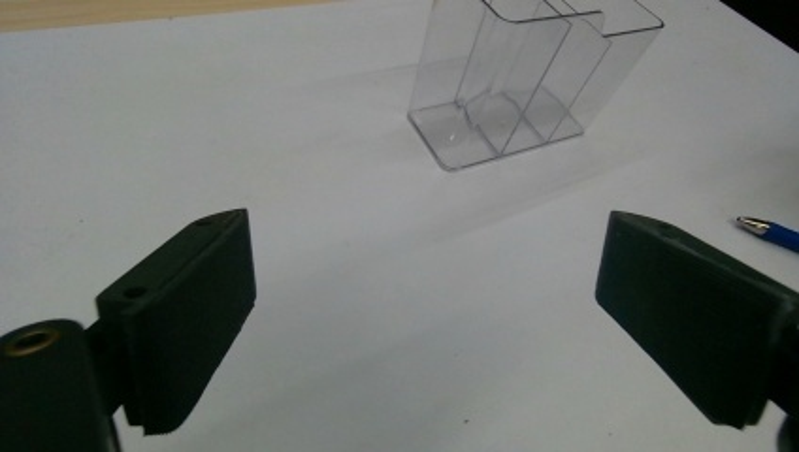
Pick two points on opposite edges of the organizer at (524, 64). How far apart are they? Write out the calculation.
Physical size ≈ 13.0 cm
Opposite edges: (415, 85), (617, 85)
Size in pixels = 617 - 415 = 202 px
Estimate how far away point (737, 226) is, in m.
0.278
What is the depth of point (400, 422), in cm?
17.6
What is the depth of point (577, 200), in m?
0.267
